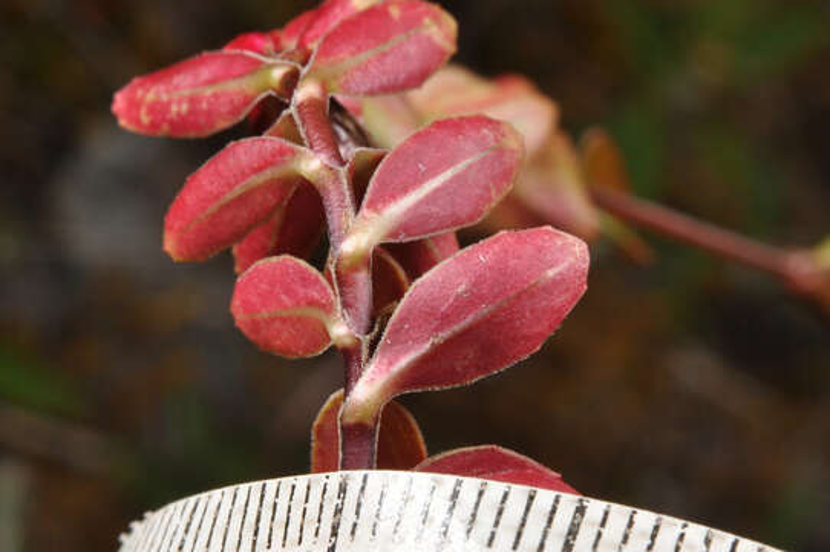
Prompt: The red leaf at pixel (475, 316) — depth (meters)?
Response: 0.060 m

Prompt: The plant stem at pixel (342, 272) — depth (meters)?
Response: 0.062 m

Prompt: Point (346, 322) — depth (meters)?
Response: 0.061 m

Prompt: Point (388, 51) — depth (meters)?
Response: 0.069 m

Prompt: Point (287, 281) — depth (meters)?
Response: 0.062 m

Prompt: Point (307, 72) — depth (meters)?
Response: 0.068 m

